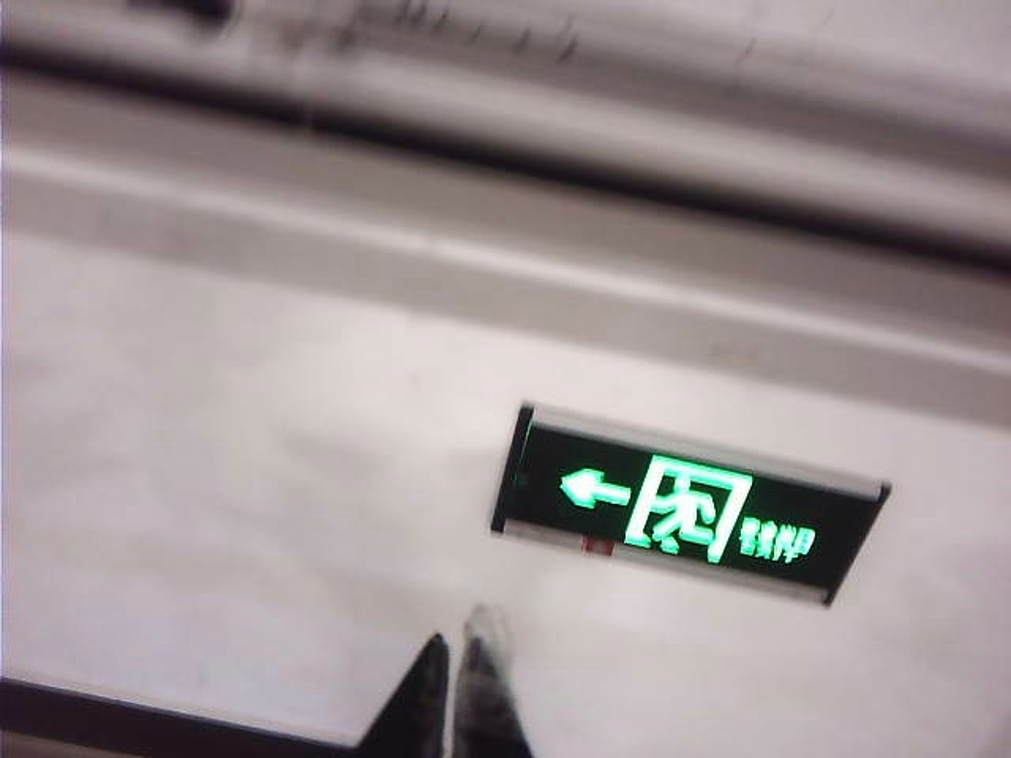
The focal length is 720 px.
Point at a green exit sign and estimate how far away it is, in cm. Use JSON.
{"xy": [777, 525], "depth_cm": 61.5}
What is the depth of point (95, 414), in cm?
63.4
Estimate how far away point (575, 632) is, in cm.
68.6
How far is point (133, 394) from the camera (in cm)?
62.3
